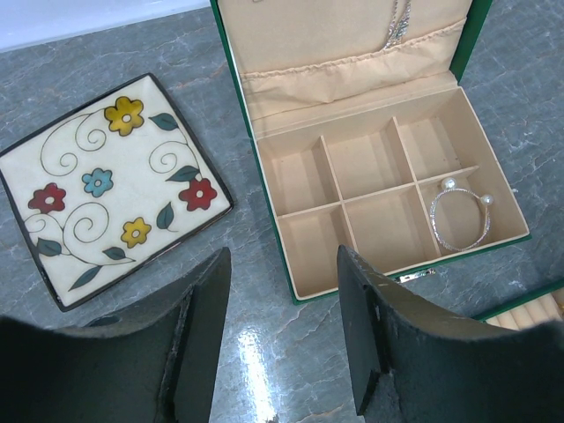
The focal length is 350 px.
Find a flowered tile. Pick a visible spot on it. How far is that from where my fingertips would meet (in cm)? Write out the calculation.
Where the fingertips would meet: at (283, 255), depth ≈ 14.9 cm
Flowered tile: at (115, 182), depth ≈ 39.6 cm
Ahead = object depth − fingertip depth = 39.6 − 14.9 = 24.7 cm
Right of the fingertips ≈ -19.7 cm
Down from the fingertips ≈ -5.3 cm
Straight-line distance = √(ahead² + right² + down²) = √(24.7² + (-19.7)² + (-5.3)²) = 32.0 cm
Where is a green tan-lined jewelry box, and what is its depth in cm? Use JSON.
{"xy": [359, 125], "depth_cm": 37.8}
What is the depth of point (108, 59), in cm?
45.5
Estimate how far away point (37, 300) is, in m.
0.374
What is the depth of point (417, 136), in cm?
40.4
